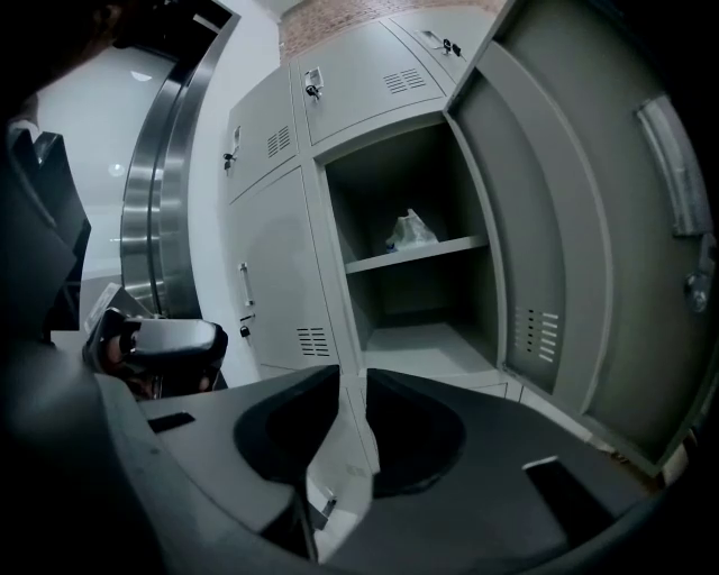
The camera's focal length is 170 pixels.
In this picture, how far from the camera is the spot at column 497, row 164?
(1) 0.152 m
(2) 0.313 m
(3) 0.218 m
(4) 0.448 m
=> 1
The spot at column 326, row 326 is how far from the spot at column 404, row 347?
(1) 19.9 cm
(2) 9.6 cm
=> 1
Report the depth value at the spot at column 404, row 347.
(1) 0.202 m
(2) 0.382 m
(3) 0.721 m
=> 2
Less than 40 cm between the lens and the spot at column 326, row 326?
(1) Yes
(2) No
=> 1
